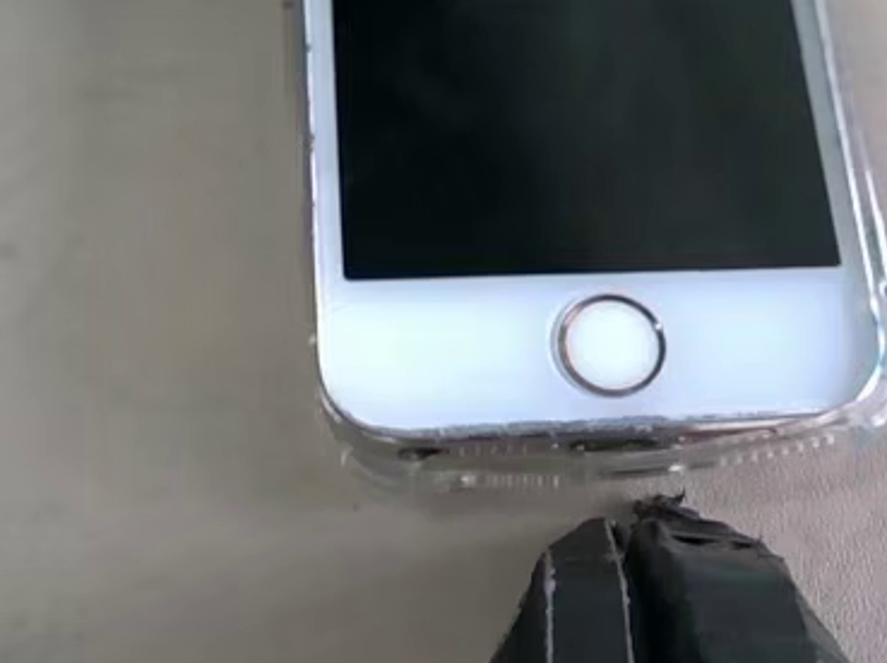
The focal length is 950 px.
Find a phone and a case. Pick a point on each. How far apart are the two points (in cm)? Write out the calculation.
Phone: at (597, 234), depth ≈ 9.8 cm
Case: at (522, 457), depth ≈ 9.8 cm
Offset in the image plane ≈ 2.4 cm
Depth offset = 9.8 - 9.8 = 0.0 cm
Total distance = √(offset in the image plane² + depth offset²) = √(2.4² + 0.0²) = 2.4 cm
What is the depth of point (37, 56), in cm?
10.5
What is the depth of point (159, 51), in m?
0.11
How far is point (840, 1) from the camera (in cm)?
11.9
